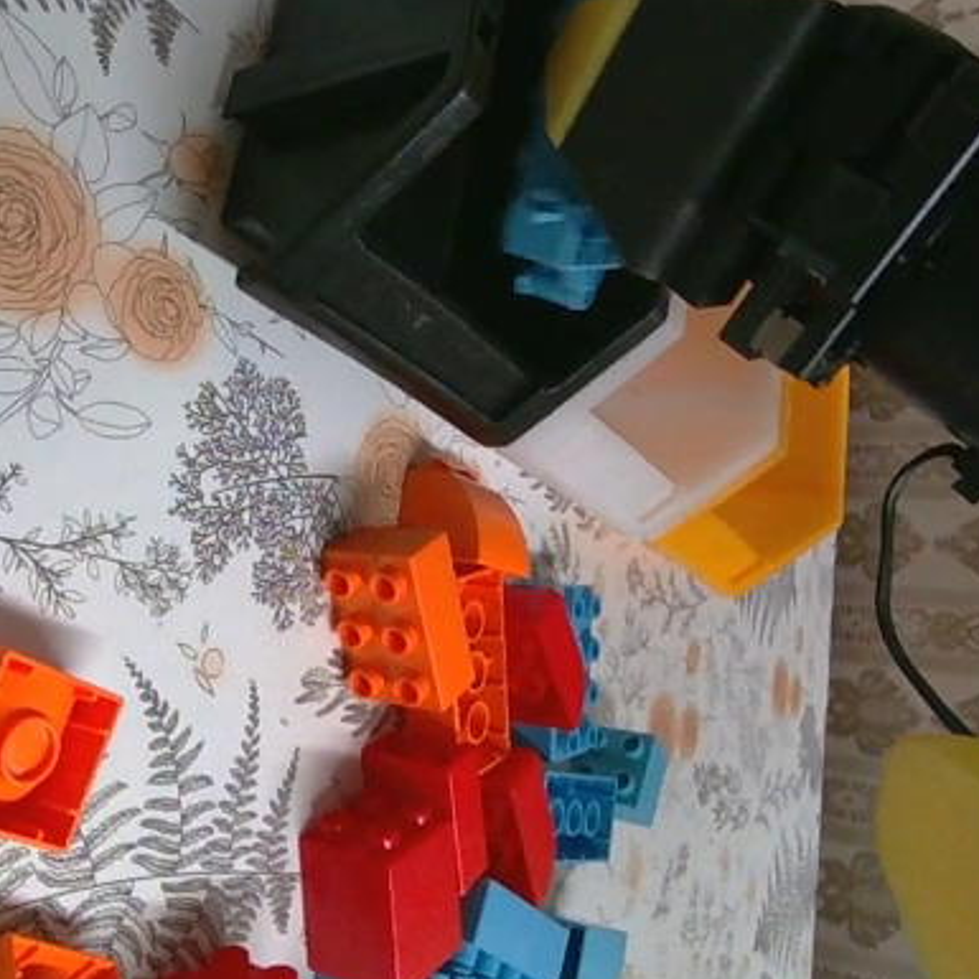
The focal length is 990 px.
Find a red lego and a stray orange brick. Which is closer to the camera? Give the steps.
Red lego: at (380, 855), depth: about 26.2 cm
Stray orange brick: at (1, 751), depth: about 18.5 cm
Depths: 18.5 < 26.2
Closer to the camera: stray orange brick
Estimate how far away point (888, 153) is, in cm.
17.7
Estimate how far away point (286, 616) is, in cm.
27.3
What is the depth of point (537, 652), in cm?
33.6
